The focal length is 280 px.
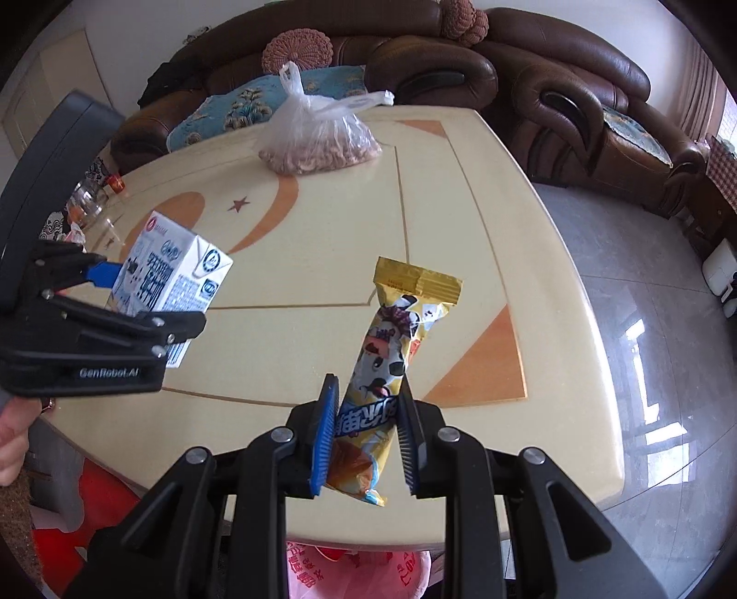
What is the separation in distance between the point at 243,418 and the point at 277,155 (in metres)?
0.400

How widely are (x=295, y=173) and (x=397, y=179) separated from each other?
166mm

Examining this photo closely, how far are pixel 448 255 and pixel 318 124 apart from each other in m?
0.273

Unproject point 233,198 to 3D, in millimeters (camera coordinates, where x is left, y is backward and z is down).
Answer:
(215, -400, -182)

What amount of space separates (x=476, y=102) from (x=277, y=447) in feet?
3.809

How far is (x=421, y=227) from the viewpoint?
0.322 m

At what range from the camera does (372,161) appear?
41.1cm

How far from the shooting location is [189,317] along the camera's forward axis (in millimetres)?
146

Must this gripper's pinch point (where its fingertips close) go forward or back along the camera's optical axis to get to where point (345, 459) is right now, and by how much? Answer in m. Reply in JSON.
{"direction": "back", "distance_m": 0.036}

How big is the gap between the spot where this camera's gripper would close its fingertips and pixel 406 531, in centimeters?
14.3

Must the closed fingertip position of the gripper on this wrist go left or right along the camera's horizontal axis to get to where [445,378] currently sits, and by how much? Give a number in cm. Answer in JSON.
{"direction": "right", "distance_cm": 6.7}

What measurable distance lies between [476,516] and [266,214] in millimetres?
401

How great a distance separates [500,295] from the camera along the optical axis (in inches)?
10.49

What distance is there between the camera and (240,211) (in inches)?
14.83

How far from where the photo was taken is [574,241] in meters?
0.888

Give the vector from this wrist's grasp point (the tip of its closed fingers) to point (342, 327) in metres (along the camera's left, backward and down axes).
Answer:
(0.022, -0.135, -0.021)

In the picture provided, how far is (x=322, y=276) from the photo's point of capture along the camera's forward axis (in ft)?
0.975

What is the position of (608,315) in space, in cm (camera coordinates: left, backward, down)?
(-84.3, -71.3, 1.7)

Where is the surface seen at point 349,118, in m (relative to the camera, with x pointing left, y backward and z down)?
(0.023, -0.350, -0.285)

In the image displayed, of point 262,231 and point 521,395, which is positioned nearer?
point 521,395

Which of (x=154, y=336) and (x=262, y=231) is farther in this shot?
(x=262, y=231)

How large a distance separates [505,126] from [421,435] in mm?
1313

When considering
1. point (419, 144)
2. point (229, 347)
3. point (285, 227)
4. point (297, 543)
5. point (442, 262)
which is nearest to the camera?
point (297, 543)

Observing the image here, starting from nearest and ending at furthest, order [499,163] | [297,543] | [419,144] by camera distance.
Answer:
[297,543]
[499,163]
[419,144]

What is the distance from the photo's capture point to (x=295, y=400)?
0.759 feet

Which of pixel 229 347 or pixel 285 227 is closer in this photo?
pixel 229 347

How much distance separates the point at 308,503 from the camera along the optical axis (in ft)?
0.607
